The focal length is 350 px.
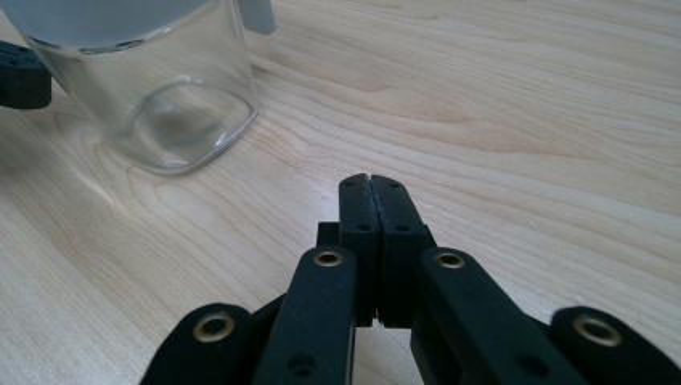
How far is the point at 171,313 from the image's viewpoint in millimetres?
134

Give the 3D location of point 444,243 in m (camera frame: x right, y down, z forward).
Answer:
(0.045, 0.022, 0.150)

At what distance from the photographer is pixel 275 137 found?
0.631 feet

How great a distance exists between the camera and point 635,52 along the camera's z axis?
0.234 m

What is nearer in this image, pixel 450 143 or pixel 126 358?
pixel 126 358

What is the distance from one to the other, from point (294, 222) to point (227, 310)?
9.7 centimetres

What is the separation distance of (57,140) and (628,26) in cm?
38.8

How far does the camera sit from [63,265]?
0.148 metres

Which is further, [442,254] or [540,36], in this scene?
[540,36]

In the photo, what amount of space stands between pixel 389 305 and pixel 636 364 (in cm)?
4.4

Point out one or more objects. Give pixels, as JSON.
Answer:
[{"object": "jar", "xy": [161, 113]}]

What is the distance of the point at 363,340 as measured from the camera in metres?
0.127

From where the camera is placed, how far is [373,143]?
0.615ft

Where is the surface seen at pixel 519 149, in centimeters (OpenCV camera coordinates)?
(9.4, -2.2, 18.2)

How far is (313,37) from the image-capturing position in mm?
256

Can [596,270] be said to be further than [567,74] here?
No

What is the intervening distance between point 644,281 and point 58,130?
11.79 inches

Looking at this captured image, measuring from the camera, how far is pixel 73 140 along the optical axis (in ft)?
0.641
